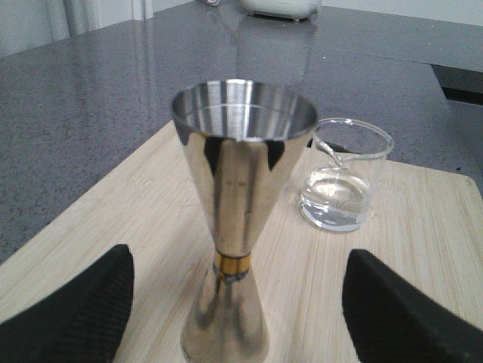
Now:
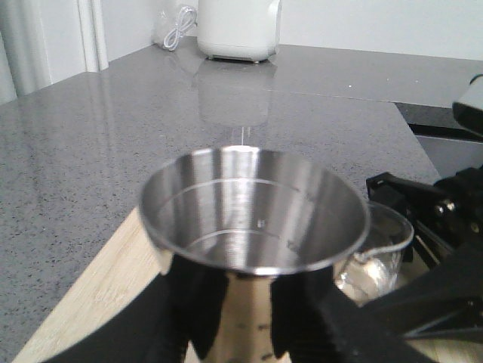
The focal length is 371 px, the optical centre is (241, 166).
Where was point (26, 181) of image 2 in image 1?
[76, 101]
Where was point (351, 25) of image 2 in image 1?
out of view
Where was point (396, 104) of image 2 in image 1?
[432, 66]
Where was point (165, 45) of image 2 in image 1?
[208, 0]
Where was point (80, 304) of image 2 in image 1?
[116, 183]
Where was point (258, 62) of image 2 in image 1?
[298, 20]
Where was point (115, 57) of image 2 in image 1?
[160, 8]
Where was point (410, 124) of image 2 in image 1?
[445, 87]
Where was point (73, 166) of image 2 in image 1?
[116, 93]
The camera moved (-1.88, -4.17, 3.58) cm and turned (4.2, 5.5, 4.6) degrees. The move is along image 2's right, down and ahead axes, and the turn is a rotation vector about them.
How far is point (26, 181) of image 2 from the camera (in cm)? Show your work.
Match in image 1: (76, 101)
Lens distortion: small
Without the rotation = (76, 101) rotated by (-4.2, -5.5, -4.6) degrees = (29, 142)
Disparity in y = 142 - 181 = -39 px
Pixels from centre = 142 - 166 = -24 px
Depth = (focal length * move down - pixels from centre * move ahead) / disparity = (371 * (-4.17) - (-24) * 3.58) / (-39) = (-1547.07 - (-85.92)) / (-39) = -1461.15 / (-39) = 37.5 cm
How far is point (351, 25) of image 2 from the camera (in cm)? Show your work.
Match in image 1: out of view, so can't triangulate
Depth: about 115.2 cm
